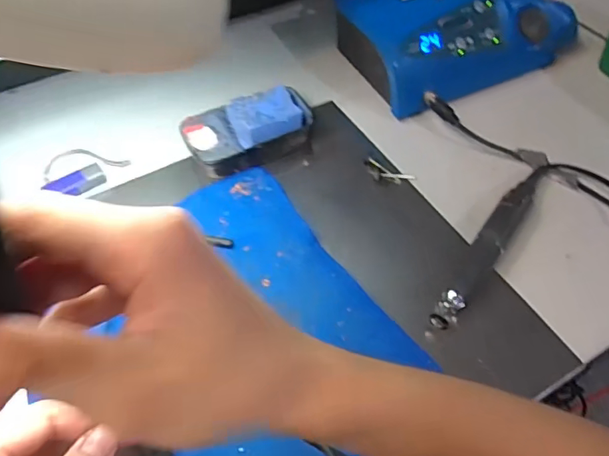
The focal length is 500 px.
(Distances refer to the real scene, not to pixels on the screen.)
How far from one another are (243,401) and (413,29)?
464 millimetres

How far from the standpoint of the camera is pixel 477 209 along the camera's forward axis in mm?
465

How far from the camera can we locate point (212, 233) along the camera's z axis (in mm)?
445

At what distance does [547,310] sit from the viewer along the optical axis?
0.408m

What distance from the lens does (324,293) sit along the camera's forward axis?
1.351 feet

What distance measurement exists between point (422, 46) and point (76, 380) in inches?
18.87

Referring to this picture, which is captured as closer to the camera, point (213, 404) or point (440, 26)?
point (213, 404)

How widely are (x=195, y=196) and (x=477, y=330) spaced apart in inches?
11.07

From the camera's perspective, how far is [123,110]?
1.901 feet

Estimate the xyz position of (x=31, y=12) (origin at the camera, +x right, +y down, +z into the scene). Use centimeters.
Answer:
(-8.7, -6.9, 16.0)

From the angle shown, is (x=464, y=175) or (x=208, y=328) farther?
(x=464, y=175)

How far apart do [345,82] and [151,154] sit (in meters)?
0.238

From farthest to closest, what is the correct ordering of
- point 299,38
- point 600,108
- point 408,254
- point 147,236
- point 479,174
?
1. point 299,38
2. point 600,108
3. point 479,174
4. point 408,254
5. point 147,236

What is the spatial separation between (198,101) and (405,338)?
36.9 cm

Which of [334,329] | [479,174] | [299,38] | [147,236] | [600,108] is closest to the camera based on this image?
[147,236]

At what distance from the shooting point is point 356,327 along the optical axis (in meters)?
0.394

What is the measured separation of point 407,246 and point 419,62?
8.18 inches

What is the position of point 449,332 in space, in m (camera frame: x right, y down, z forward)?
(0.117, 0.085, 0.401)

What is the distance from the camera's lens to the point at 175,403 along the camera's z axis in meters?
0.162

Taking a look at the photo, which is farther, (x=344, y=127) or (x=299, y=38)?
(x=299, y=38)

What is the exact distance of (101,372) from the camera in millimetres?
153

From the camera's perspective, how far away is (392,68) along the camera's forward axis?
519 mm

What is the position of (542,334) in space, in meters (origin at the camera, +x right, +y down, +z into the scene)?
(0.189, 0.085, 0.394)
